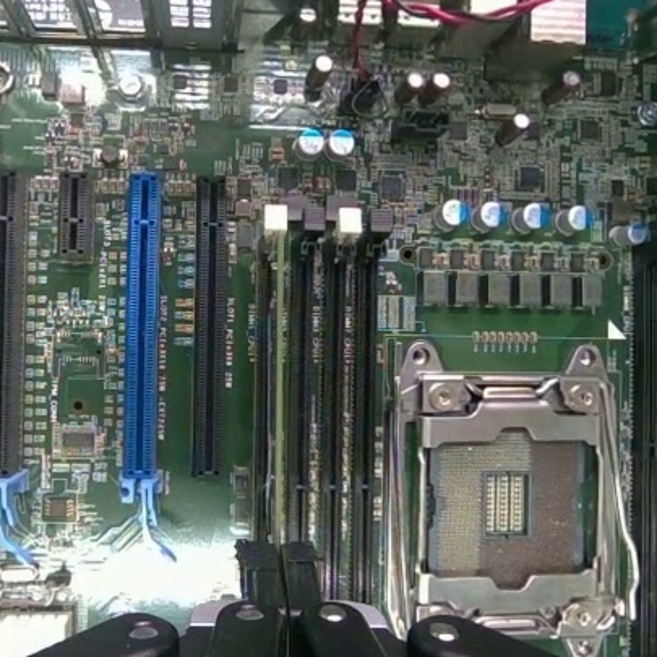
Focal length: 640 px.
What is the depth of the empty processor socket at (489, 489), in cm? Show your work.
Real size ~ 7.7 cm
Edge pixels: (391, 486), (620, 495)
Size in pixels = sqrt((620 - 391)**2 + (495 - 486)**2) = 229 px
Distance = focal length * real size / size in pixels = 640 * 7.7 / 229 = 21.5 cm
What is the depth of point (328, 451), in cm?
20.1
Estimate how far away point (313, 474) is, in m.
0.200
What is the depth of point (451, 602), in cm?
20.0
